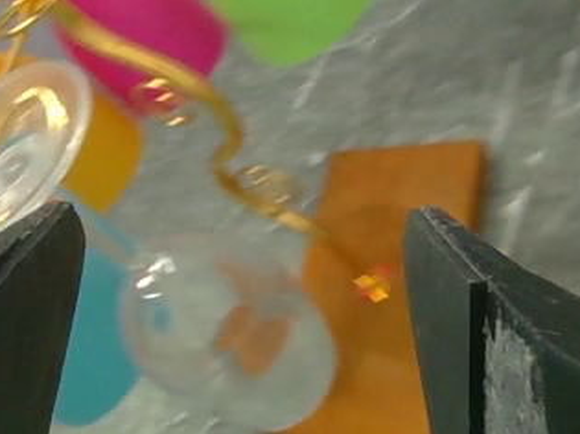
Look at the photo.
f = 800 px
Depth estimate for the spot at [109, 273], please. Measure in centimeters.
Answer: 37.7 cm
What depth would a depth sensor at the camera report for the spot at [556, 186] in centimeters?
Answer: 51.7 cm
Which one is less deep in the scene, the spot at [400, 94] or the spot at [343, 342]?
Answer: the spot at [343, 342]
